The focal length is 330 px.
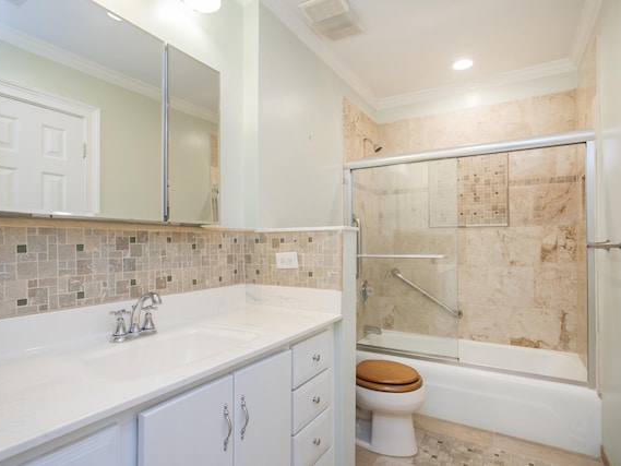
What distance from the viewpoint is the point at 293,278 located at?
1695mm

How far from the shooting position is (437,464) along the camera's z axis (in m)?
1.73

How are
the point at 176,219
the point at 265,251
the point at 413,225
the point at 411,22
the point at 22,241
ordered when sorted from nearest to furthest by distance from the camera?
1. the point at 22,241
2. the point at 176,219
3. the point at 265,251
4. the point at 411,22
5. the point at 413,225

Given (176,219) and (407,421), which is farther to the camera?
(407,421)

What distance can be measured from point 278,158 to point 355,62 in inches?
47.5

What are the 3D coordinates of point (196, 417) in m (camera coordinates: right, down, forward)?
(-0.29, 0.48, 0.87)

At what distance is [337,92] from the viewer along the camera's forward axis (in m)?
2.67

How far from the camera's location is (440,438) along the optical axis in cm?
196

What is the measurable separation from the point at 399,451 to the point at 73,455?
169 centimetres

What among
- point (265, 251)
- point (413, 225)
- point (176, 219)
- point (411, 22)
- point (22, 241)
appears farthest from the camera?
point (413, 225)

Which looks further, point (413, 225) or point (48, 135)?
point (413, 225)

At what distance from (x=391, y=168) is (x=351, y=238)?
110 cm

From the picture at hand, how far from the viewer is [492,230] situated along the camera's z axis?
281cm

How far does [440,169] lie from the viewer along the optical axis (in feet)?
7.84

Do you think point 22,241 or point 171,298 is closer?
point 22,241

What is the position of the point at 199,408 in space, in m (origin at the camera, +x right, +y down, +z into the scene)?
(-0.29, 0.46, 0.87)

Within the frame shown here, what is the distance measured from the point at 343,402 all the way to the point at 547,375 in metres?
1.33

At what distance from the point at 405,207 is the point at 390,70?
115 centimetres

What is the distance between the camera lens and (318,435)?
1.39 m

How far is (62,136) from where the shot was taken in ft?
3.58

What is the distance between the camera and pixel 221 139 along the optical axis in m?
1.75

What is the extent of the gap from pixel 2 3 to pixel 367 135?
263 centimetres

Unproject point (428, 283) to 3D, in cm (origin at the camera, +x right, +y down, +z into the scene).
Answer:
(90, 38, 252)
